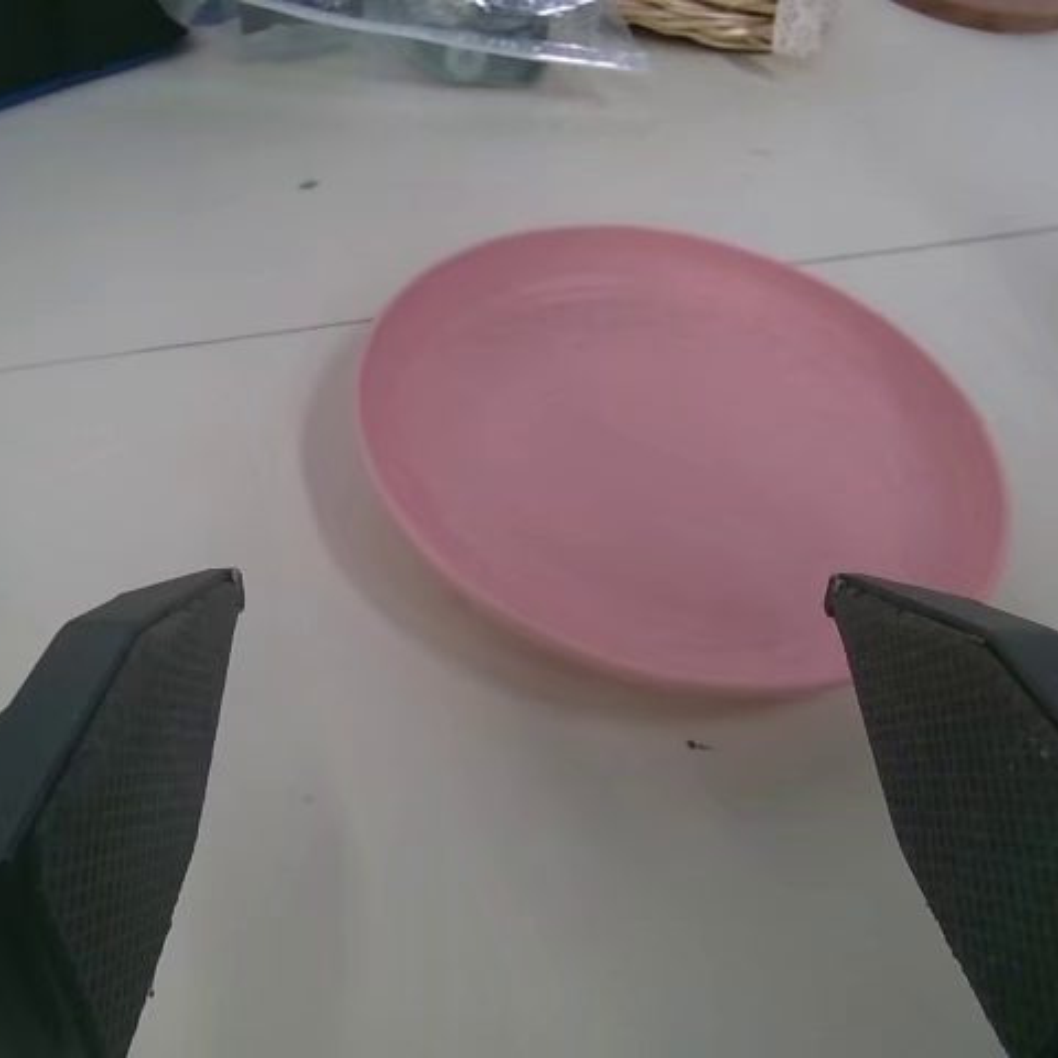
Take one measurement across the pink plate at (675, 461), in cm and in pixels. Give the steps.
Actual size ≈ 19.9 cm
Edges: (359, 366), (1001, 559)
Apparent size = √((1001 − 359)² + (559 − 366)²) = 670 px
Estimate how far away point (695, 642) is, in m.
0.24
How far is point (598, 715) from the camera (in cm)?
22.5
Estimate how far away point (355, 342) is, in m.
0.32
